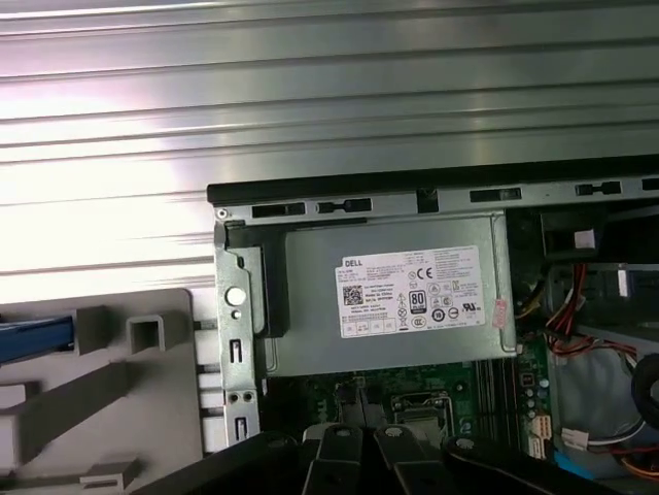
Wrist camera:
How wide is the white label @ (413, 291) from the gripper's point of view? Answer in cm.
4.3cm
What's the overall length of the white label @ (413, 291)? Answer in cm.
7.7cm
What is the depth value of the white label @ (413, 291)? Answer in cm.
21.6cm
